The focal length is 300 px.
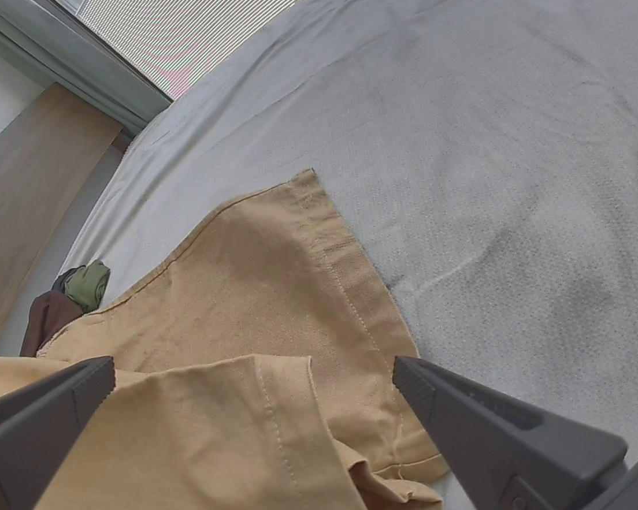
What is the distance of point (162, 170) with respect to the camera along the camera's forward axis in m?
0.530

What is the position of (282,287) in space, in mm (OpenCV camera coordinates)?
(-25, 23, 208)

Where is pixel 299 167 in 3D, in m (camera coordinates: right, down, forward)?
(-0.017, -0.082, 0.277)

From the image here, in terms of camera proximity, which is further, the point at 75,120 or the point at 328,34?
the point at 75,120

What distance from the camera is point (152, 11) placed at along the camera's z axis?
2.578 feet

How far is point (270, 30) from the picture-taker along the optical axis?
68.3 cm

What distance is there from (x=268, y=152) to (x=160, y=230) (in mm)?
216

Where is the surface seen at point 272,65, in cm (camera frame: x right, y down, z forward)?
(-7.5, -35.2, 48.6)

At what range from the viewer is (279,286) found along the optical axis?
0.211 meters

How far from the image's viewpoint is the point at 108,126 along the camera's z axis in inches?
40.36

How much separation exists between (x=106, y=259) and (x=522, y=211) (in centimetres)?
65.1

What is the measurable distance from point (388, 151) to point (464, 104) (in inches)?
2.63

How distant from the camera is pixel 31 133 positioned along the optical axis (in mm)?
739

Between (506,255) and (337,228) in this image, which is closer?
(506,255)

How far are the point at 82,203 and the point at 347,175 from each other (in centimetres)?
112.5

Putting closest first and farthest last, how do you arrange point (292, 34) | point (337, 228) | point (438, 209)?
point (438, 209) < point (337, 228) < point (292, 34)

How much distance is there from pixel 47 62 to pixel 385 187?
4.691 feet

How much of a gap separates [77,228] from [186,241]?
0.918 m

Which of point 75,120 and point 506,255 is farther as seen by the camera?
point 75,120

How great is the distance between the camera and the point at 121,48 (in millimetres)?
876

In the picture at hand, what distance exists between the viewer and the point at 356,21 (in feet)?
1.236

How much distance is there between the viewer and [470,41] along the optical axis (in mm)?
219

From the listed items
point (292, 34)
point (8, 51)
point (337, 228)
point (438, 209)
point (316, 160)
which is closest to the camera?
point (438, 209)
